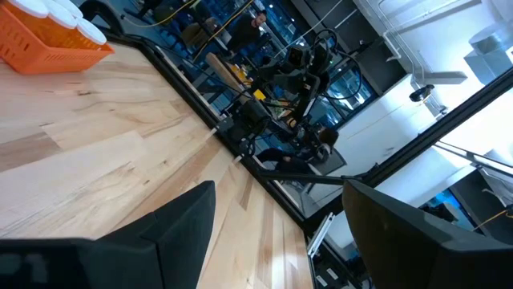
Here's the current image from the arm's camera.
How far off is the white cap at pixel [88, 29] from the hand's fingertips? 41.9 cm
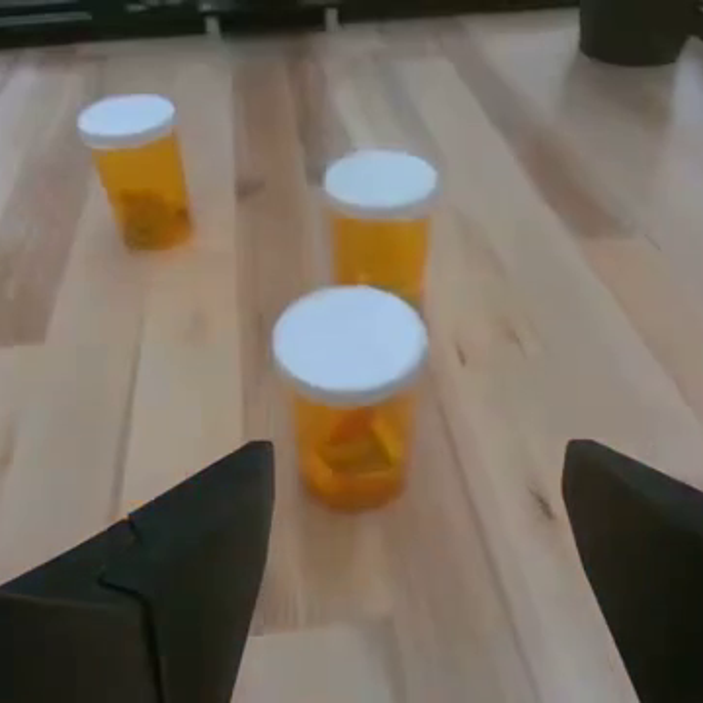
How far off is the cap at pixel [381, 184] from the hand's fingertips? 16.3 cm
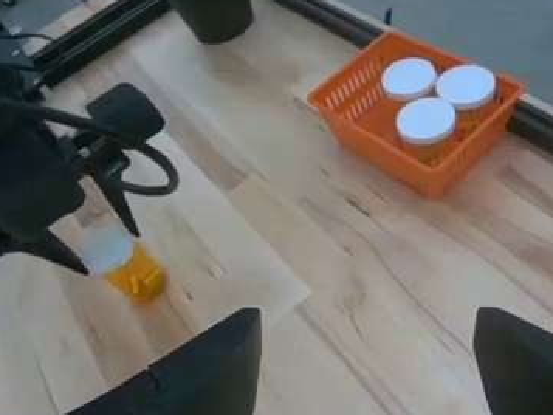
How far off is the bottle at pixel [428, 118] from the hand's fingertips? 30.6 cm
